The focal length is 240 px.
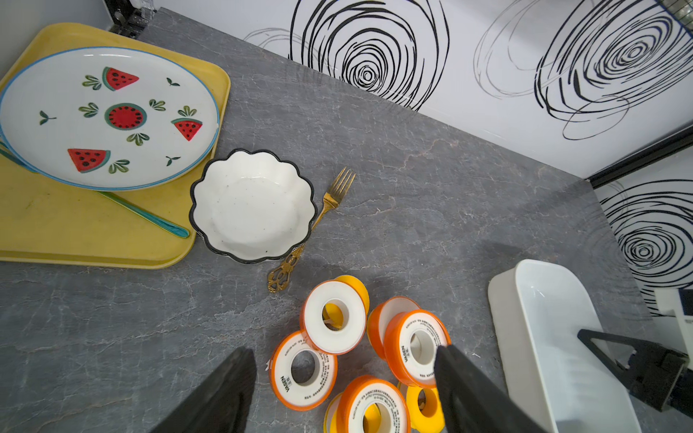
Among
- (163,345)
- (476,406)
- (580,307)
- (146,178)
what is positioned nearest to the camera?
(476,406)

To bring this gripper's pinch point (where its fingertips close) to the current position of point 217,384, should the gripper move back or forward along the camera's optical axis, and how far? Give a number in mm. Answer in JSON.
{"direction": "back", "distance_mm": 24}

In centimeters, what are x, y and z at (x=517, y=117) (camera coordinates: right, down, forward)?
(41.8, -22.8, 58.3)

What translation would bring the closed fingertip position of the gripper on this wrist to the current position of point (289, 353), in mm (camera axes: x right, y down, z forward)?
(-58, 84, 163)

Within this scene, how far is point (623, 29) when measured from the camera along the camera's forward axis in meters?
0.433

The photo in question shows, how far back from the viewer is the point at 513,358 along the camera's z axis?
1.119ft

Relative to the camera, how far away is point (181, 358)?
24.3 cm

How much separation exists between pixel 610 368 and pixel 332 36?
26.17 inches

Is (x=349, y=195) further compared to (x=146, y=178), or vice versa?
(x=349, y=195)

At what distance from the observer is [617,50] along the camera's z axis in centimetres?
46.1

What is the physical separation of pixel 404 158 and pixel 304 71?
25.1 centimetres

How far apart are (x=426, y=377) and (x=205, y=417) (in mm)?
249

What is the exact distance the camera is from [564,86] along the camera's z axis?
0.520m

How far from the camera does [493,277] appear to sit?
0.429 m

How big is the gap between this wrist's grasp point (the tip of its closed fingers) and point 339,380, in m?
0.231

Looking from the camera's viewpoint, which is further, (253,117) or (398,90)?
(398,90)

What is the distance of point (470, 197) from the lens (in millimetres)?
495

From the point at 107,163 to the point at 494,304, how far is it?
55.9 cm

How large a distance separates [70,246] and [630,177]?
3.831ft

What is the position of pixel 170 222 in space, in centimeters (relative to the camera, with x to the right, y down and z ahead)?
(-20.0, 0.4, 28.0)

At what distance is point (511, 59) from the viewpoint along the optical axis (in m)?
0.481

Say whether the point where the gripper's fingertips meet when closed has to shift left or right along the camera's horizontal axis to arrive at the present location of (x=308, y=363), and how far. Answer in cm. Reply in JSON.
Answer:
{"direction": "left", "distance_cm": 4.2}

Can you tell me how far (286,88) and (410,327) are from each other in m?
0.413

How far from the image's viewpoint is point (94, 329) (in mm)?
228

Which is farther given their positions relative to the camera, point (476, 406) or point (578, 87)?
point (578, 87)

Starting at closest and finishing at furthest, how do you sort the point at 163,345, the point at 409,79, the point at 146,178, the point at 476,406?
the point at 476,406
the point at 163,345
the point at 146,178
the point at 409,79

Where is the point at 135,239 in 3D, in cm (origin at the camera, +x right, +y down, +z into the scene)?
(-22.8, 2.2, 26.4)
